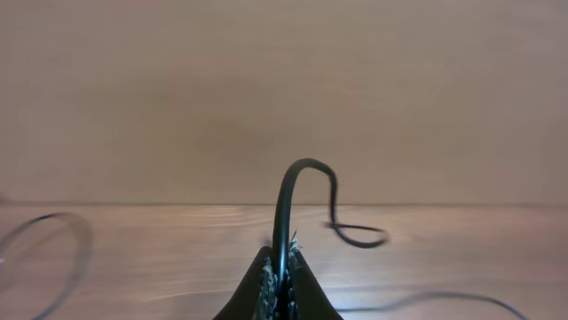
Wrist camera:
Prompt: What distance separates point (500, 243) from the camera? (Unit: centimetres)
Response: 60.6 centimetres.

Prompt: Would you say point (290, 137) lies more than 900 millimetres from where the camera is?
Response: No.

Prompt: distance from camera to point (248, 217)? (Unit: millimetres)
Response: 582 millimetres.

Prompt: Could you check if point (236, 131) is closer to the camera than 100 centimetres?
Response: Yes.

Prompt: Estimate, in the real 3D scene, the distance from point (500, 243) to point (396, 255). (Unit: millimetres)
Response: 242 millimetres.

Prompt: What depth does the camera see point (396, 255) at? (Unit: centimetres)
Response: 56.6 centimetres.

